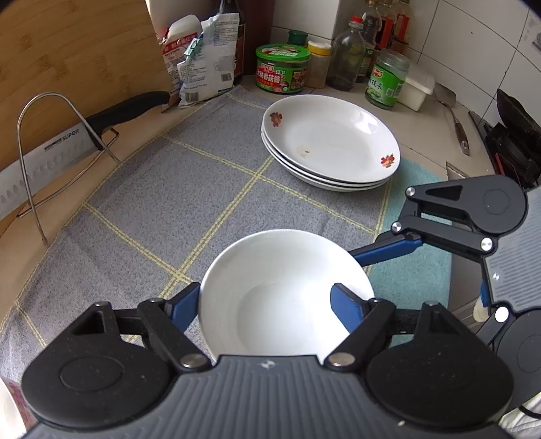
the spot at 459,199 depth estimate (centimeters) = 12
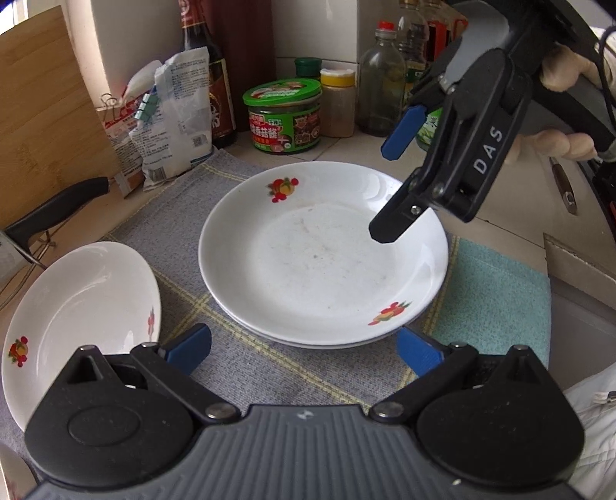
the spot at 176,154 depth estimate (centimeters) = 31
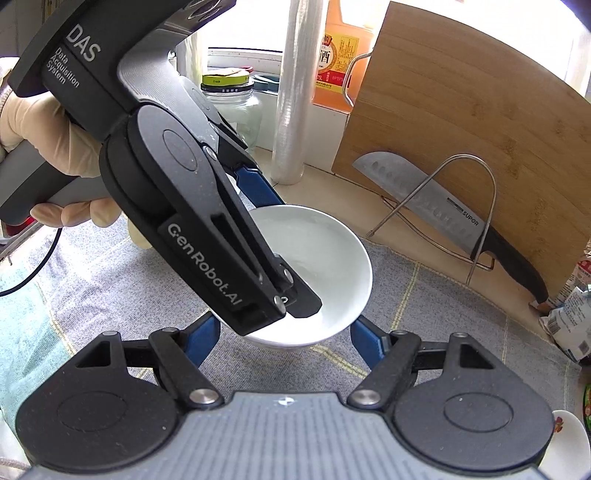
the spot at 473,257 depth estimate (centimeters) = 27
